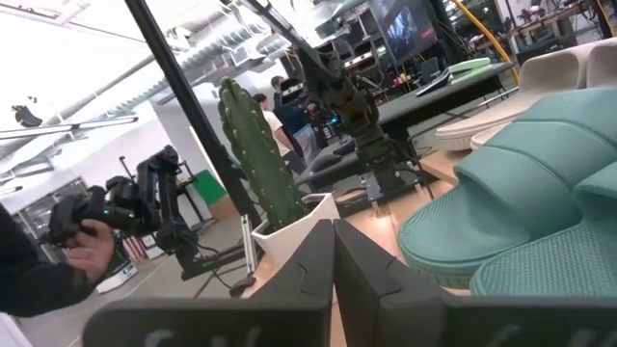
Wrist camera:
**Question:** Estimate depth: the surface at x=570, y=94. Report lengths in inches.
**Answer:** approximately 6.6 inches

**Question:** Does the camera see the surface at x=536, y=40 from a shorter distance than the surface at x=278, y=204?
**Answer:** no

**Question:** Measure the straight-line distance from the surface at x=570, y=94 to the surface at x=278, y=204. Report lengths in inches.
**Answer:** approximately 14.8 inches

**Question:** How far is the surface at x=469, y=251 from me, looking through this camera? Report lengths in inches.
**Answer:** approximately 6.7 inches

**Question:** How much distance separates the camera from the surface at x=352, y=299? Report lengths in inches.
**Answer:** approximately 3.2 inches

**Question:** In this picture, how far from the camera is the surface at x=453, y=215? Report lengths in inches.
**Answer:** approximately 8.5 inches

